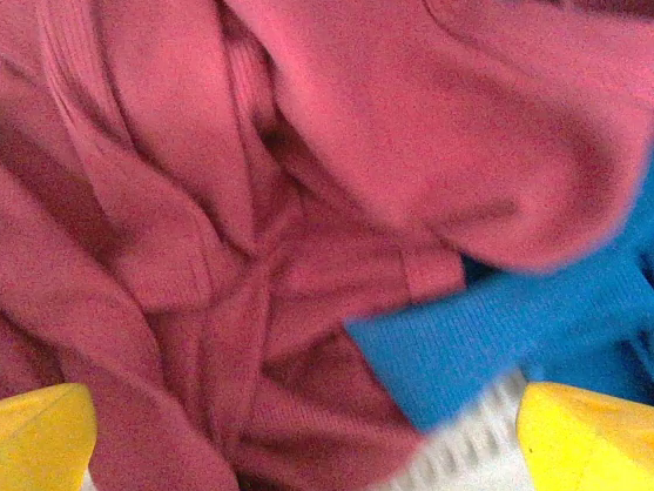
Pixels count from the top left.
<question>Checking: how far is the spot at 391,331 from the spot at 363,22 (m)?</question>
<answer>0.100 m</answer>
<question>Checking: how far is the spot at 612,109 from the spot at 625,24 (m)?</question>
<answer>0.022 m</answer>
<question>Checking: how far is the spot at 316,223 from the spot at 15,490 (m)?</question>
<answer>0.119 m</answer>
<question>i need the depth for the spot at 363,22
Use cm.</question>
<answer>13.3 cm</answer>
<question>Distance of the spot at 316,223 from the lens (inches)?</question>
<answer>6.7 in</answer>
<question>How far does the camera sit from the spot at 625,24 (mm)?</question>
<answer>122 mm</answer>
